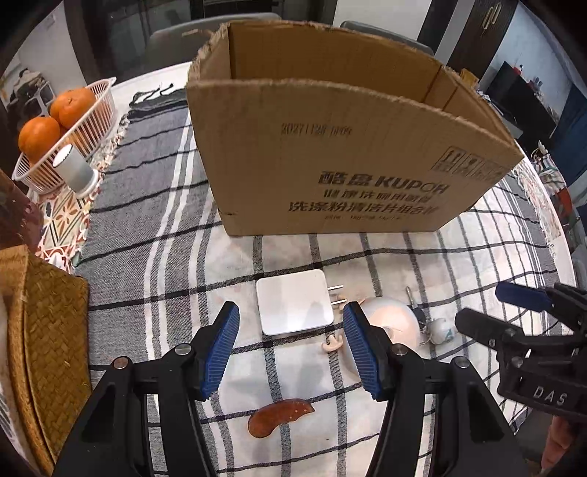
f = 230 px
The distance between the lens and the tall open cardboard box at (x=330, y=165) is 11.8 centimeters.
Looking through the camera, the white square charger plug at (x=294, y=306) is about 16.2 centimeters away.
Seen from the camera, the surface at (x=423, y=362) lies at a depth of 6.6 centimeters.
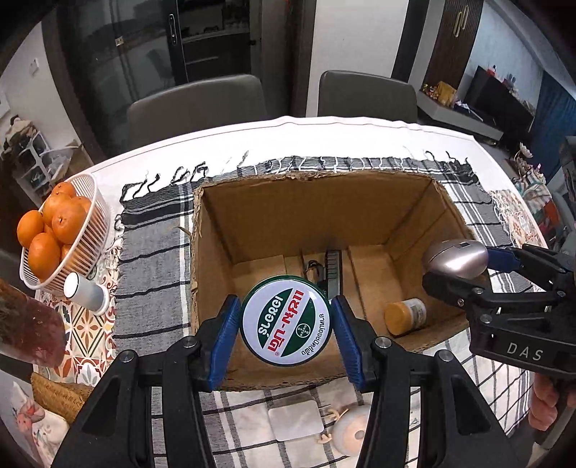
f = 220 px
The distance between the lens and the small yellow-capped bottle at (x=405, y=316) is 21.7 centimeters.
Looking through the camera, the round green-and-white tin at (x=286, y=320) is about 10.4 centimeters away.
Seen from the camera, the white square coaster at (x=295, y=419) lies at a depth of 18.1 centimeters.
